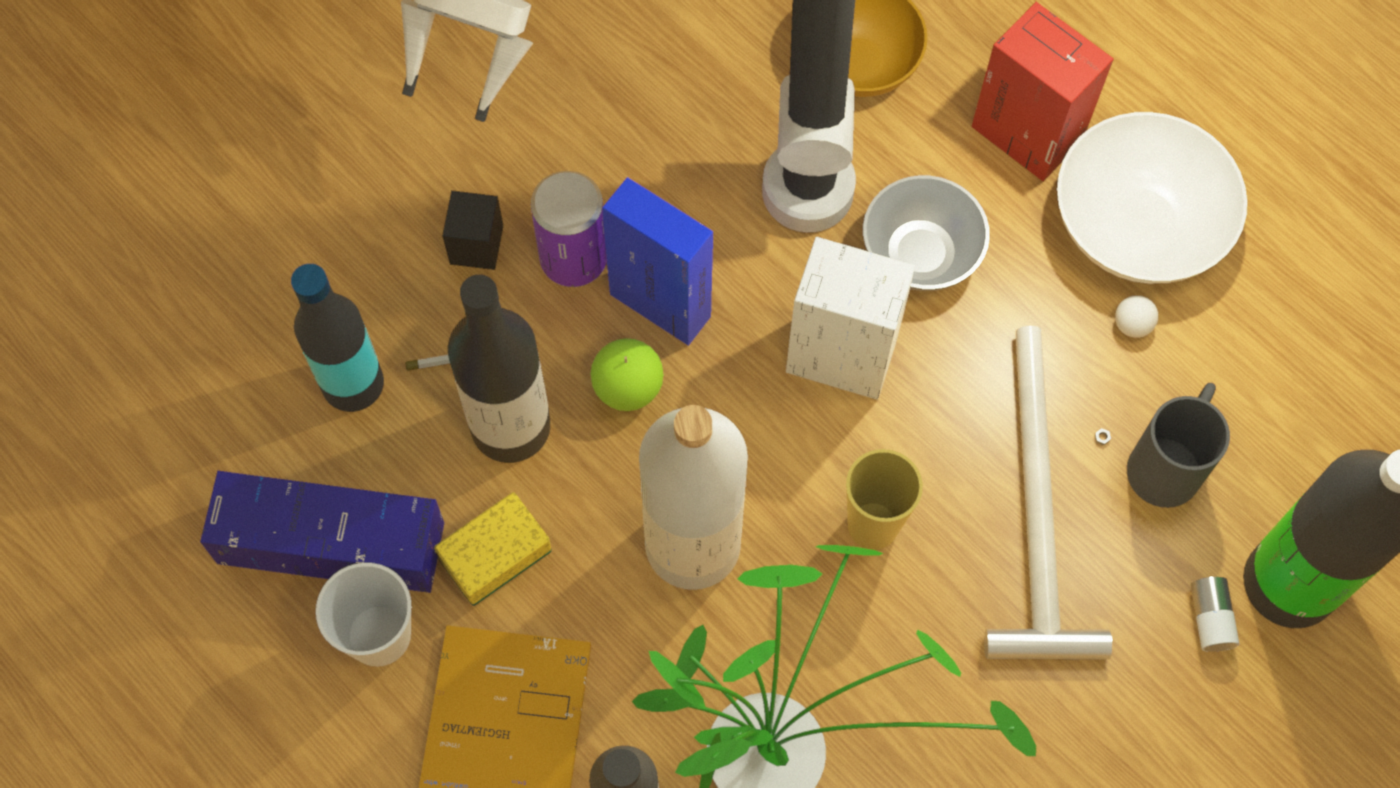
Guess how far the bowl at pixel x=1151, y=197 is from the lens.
6.4ft
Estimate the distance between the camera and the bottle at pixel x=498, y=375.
5.4ft
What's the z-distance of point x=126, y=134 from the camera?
6.4ft
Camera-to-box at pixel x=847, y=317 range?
5.6ft
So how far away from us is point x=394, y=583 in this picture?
5.6ft
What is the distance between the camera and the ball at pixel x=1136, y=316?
6.1ft
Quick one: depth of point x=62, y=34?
6.6ft
